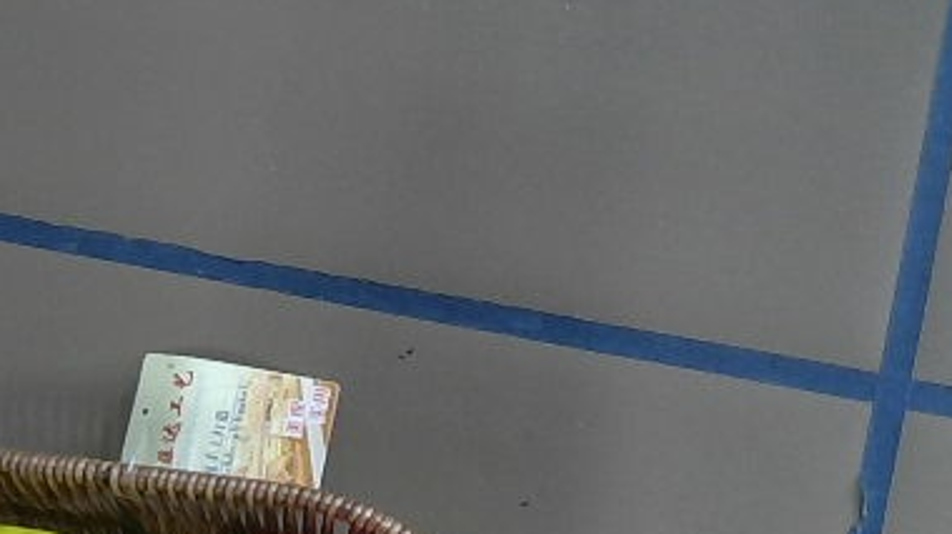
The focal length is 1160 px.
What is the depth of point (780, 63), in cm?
38.7
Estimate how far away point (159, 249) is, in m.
0.416
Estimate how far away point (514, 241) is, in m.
0.397
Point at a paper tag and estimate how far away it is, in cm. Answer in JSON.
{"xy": [206, 417], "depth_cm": 39.9}
